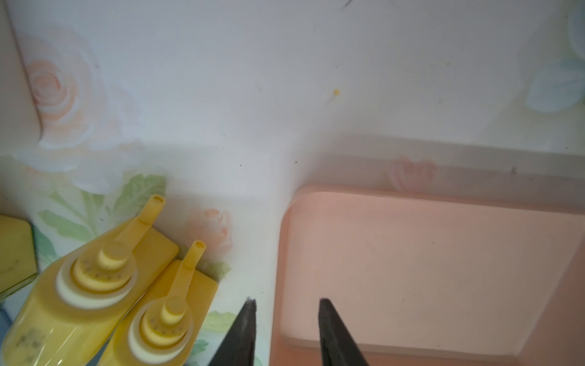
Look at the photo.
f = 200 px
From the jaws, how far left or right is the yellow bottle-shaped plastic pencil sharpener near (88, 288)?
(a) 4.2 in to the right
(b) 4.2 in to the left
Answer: b
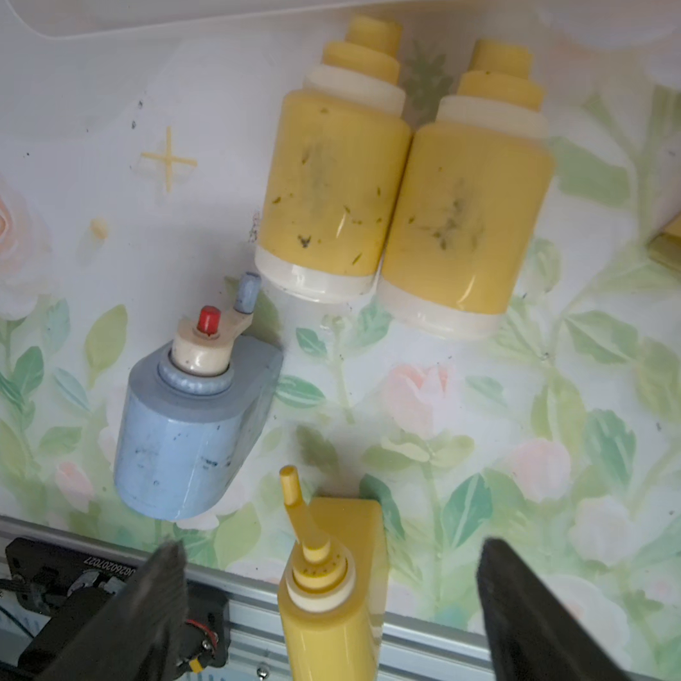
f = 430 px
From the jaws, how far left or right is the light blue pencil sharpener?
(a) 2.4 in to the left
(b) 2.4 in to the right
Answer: a
